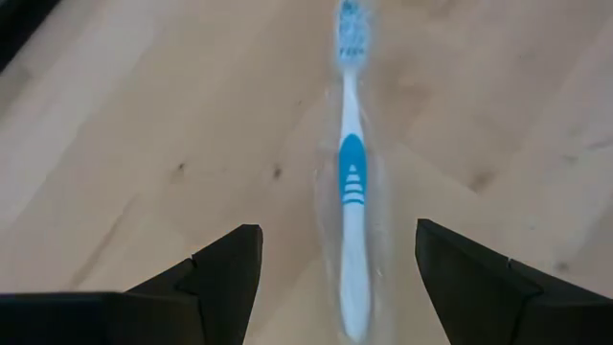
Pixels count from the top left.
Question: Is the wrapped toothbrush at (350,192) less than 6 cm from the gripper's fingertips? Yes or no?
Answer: Yes

